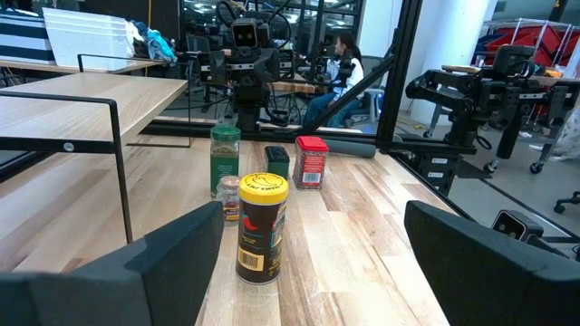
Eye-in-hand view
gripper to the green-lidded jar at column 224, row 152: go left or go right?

Left.

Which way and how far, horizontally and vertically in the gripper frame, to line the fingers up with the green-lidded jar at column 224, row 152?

Left 11.3 cm, down 7.6 cm.

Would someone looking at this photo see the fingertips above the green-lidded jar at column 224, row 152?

No.

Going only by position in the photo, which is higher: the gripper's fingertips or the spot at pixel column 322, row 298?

The gripper's fingertips.

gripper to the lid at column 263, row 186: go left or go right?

Left.

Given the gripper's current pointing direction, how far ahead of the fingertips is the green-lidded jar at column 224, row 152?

Approximately 32.3 cm.

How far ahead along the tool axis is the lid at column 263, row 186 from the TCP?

Approximately 16.2 cm.

